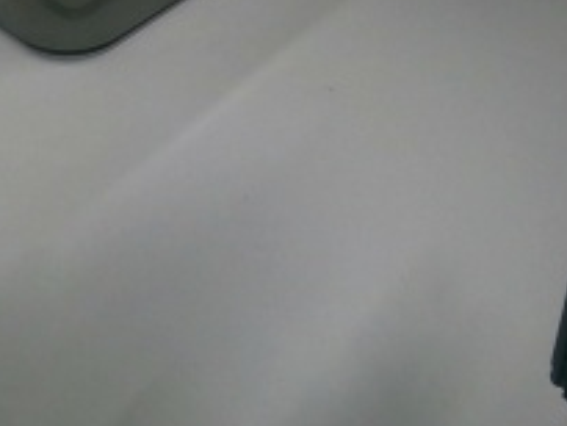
Q1. So how far is the spot at (40, 239) from the spot at (286, 197) in cm? Leave out the unit.
A1. 6.6

Q2. Depth to the spot at (449, 197), please. [cm] Leave out the unit.
A2. 17.5

Q3. Work out how far the spot at (272, 125) is from the camera's viewpoint. [cm] Leave out the unit.
A3. 18.1

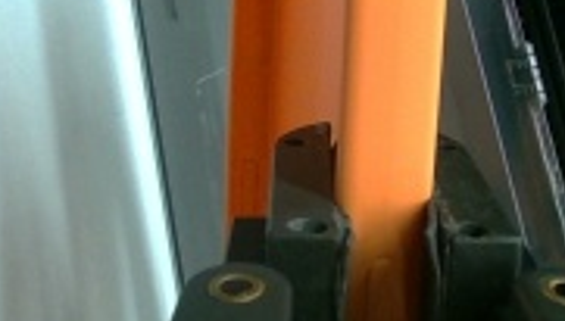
Q4. So how far is the spot at (154, 157) from the spot at (67, 313) in cm? Leave out the unit.
A4. 5.8

Q5. Depth to the spot at (494, 263), please. [cm] Leave out the unit.
A5. 7.1

Q6. Work out how far the spot at (485, 288) is from the camera's viewpoint. [cm] Leave out the unit.
A6. 7.2

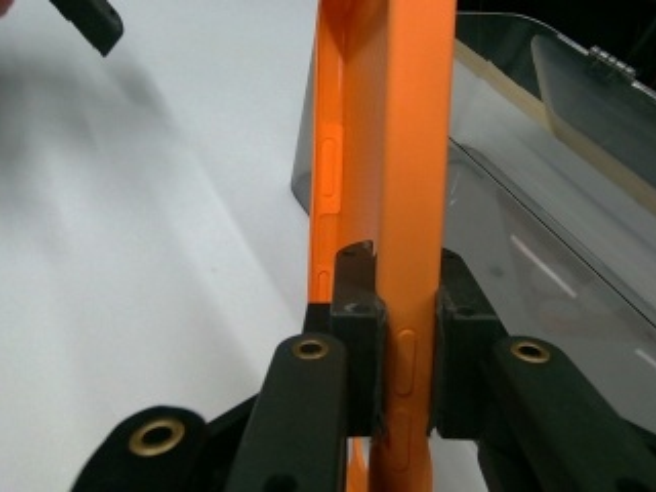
Q7. So how far is the spot at (646, 402) from the spot at (273, 99) in cm? Leave out the unit.
A7. 29.6

Q8. Depth to the spot at (279, 296), please. [cm] Leave out the unit.
A8. 21.1

Q9. Work out how far the spot at (273, 99) is from the camera's viewpoint. [cm] Leave out the unit.
A9. 33.0

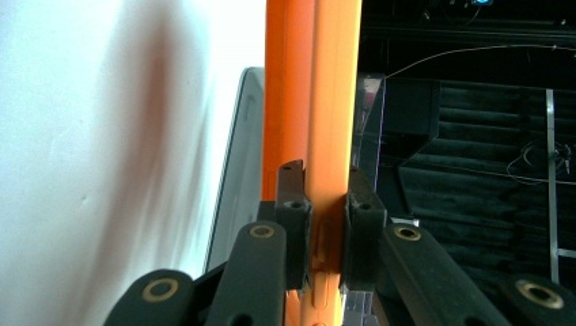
Q10. So how far is the spot at (338, 83) from the spot at (500, 102) in cm? Leave out the unit.
A10. 239.4

Q11. Depth to the spot at (434, 21), please. [cm] Leave out the unit.
A11. 131.9

Q12. Work out how far the spot at (60, 204) is from the camera's viewpoint. [cm] Leave out the unit.
A12. 8.3

